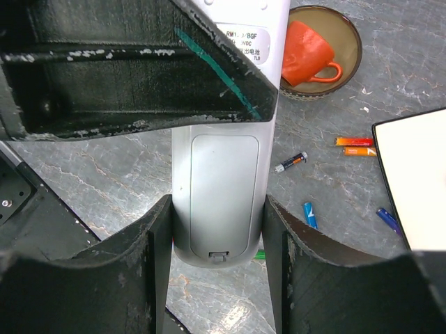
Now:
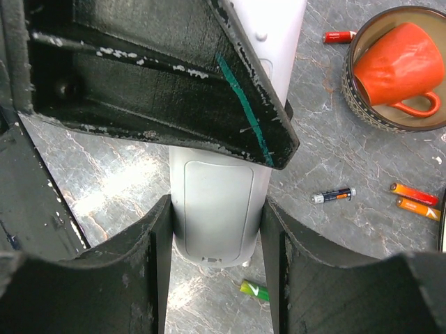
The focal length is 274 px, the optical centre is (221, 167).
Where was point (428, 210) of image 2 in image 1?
[368, 150]
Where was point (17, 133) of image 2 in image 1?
[44, 192]
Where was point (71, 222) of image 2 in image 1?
hidden
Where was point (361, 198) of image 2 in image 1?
[314, 158]
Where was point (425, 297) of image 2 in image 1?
on the gripper
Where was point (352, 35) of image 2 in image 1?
hidden
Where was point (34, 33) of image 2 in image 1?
moved
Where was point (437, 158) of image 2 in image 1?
[364, 108]
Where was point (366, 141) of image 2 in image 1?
[304, 113]
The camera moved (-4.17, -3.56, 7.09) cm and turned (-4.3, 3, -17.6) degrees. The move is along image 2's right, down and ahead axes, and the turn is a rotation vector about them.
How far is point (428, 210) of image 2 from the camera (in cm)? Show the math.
Match in image 1: (368, 150)
Lens distortion: small
Without the rotation = (368, 150) rotated by (4.3, -3, 17.6) degrees = (352, 172)
Disparity in x = 352 - 428 = -76 px
Pixels from centre = 352 - 221 = 131 px
Depth = (focal length * move right - pixels from centre * move ahead) / disparity = (274 * (-4.17) - 131 * 7.09) / (-76) = (-1142.58 - 928.79) / (-76) = -2071.37 / (-76) = 27.3 cm
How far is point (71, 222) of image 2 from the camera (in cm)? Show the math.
Match in image 1: hidden, so can't triangulate
Depth by eye: about 27.4 cm
